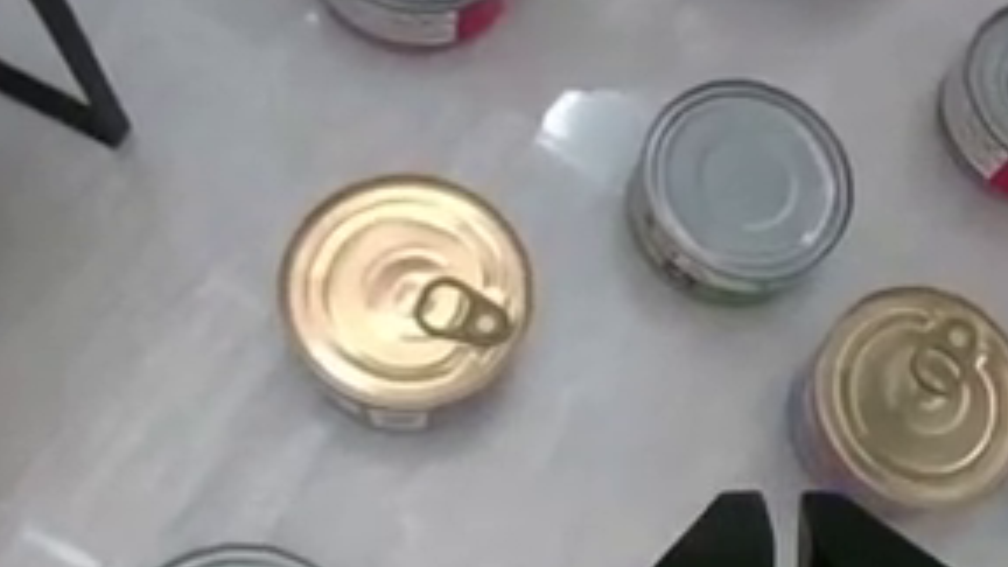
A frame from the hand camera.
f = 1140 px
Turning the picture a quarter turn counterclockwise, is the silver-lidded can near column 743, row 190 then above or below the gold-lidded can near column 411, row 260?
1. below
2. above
2
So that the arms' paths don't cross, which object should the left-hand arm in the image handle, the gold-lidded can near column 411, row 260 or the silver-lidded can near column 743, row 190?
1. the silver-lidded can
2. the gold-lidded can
2
